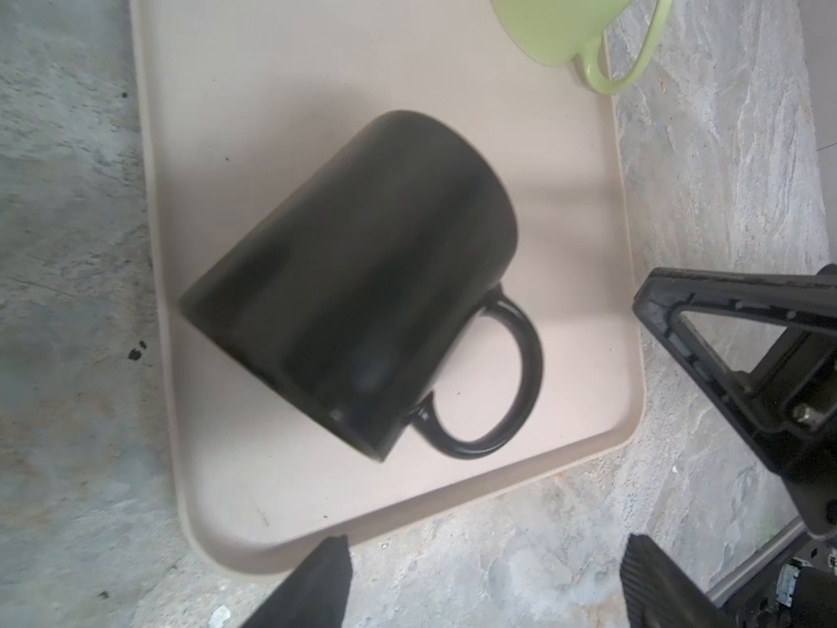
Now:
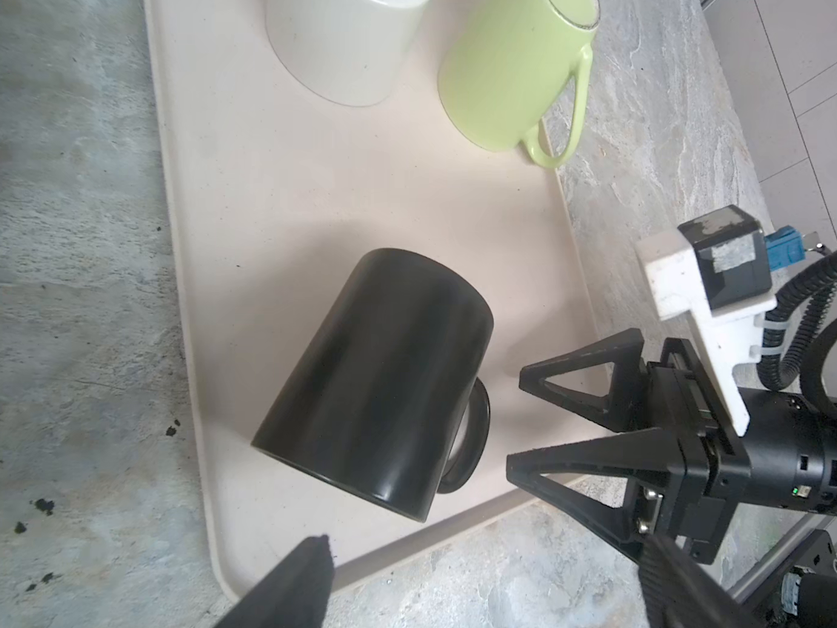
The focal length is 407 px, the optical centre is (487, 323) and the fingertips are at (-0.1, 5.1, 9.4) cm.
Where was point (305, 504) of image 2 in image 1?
[293, 454]
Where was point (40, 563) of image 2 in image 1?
out of view
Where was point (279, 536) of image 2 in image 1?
[262, 488]
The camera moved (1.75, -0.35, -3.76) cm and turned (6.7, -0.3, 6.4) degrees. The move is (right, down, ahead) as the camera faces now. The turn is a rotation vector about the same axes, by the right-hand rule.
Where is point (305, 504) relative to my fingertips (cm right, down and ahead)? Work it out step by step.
Match in image 1: (293, 454)
Lens distortion: small, but non-square pixels can throw off triangulation
Depth by eye ≈ 20.8 cm
Right of the camera ≈ -9.3 cm
Down from the camera ≈ 8.6 cm
Offset = (right, down, depth) - fingertips = (-9.3, 8.6, 20.8) - (-0.1, 5.1, 9.4) = (-9.2, 3.5, 11.4) cm
If I closed now, would that point be between the fingertips? no
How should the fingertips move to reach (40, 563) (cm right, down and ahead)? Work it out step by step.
Match in image 1: out of view, so can't triangulate
Depth by eye ≈ 15.9 cm
Right of the camera ≈ -17.6 cm
Down from the camera ≈ 8.8 cm
Offset = (right, down, depth) - fingertips = (-17.6, 8.8, 15.9) - (-0.1, 5.1, 9.4) = (-17.5, 3.7, 6.5) cm
If I closed now, would that point be between the fingertips? no
